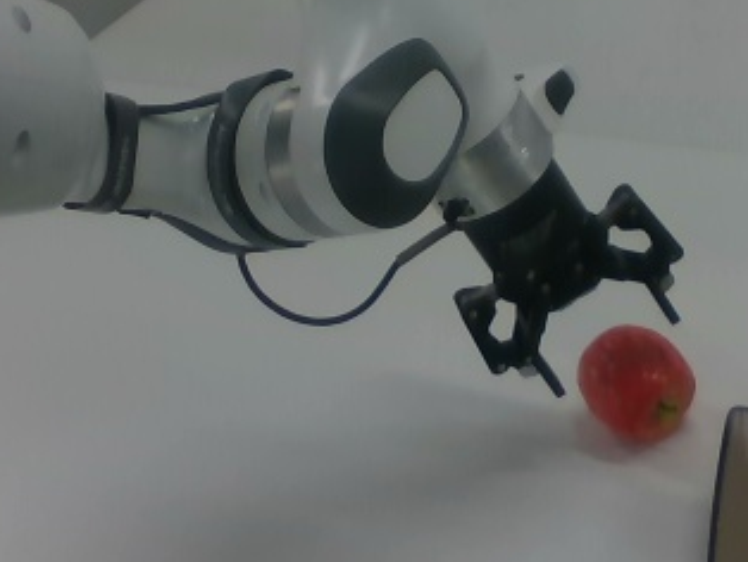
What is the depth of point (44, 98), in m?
0.619
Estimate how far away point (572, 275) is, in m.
0.951
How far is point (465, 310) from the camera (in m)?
0.951
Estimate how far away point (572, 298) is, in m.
0.960
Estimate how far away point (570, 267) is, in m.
0.943
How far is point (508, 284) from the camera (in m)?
0.946
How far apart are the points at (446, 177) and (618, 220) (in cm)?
13.9
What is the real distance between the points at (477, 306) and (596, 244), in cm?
8.8
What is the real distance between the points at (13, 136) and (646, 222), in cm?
46.8
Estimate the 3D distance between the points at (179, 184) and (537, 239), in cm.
22.7
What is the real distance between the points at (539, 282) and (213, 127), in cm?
24.5
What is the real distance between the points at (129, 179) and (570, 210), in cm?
28.3
